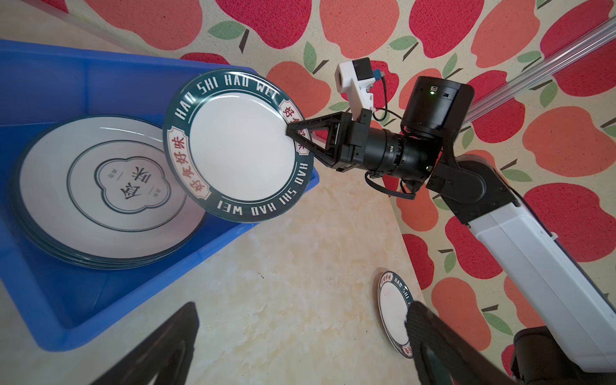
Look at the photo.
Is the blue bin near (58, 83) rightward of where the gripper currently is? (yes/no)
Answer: No.
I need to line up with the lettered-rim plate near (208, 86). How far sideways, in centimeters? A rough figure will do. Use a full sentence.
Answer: The side-to-side move that centers the gripper on the lettered-rim plate near (208, 86) is 11 cm left.
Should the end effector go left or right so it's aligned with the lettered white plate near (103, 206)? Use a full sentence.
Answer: To reach the lettered white plate near (103, 206), the hand has to go left.
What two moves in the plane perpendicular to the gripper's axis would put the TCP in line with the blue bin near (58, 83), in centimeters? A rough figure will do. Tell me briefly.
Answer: Go 25 cm left and 8 cm up.
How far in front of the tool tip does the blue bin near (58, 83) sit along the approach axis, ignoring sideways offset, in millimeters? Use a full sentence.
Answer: For the fingertips to be even with the blue bin near (58, 83), the arm must advance 190 mm.
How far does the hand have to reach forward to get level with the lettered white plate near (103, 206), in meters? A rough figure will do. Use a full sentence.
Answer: The remaining forward travel before the fingers are even with the lettered white plate near (103, 206) is 0.15 m.
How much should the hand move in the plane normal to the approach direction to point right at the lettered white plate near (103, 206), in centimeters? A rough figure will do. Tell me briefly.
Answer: Shift 22 cm left and 4 cm down.
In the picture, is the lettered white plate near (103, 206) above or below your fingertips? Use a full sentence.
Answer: In the picture, the lettered white plate near (103, 206) is above the fingertips.
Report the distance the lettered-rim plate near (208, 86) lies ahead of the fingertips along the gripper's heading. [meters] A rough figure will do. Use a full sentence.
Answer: The approach-axis offset between the TCP and the lettered-rim plate near (208, 86) is 0.22 m.
